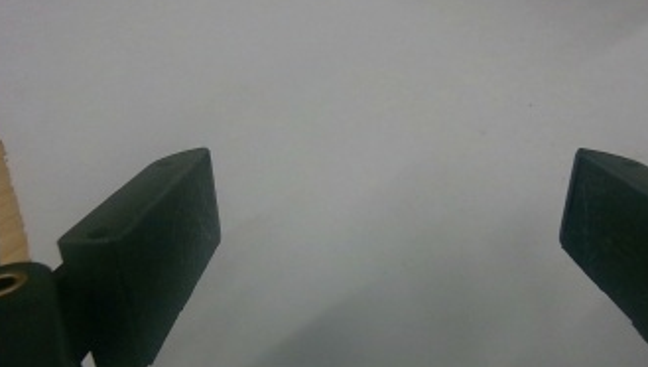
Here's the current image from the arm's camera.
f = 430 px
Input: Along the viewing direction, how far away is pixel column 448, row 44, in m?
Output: 0.198m
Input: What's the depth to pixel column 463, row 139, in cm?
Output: 15.8cm
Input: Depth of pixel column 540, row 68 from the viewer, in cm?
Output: 17.8cm
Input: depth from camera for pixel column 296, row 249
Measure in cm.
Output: 13.8cm
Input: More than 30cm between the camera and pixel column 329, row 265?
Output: no
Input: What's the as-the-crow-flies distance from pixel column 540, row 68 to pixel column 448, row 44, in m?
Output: 0.044m
